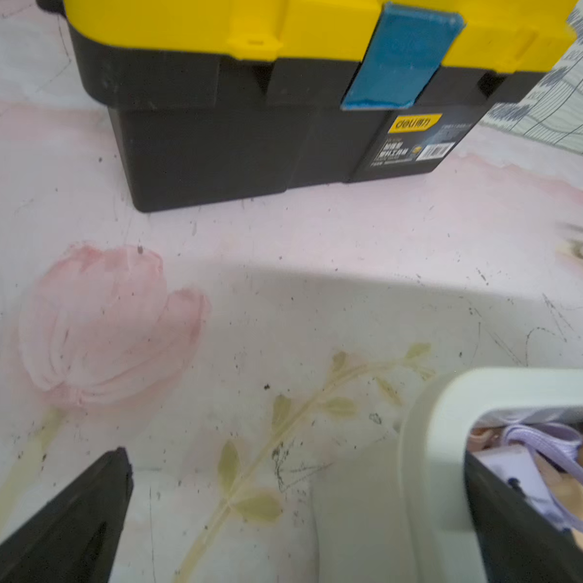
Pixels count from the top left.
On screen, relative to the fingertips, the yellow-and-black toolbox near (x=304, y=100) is higher.
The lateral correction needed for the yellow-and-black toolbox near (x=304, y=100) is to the right.
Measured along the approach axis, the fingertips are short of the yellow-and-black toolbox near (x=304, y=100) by 16.3 centimetres.
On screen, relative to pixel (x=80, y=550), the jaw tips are higher.
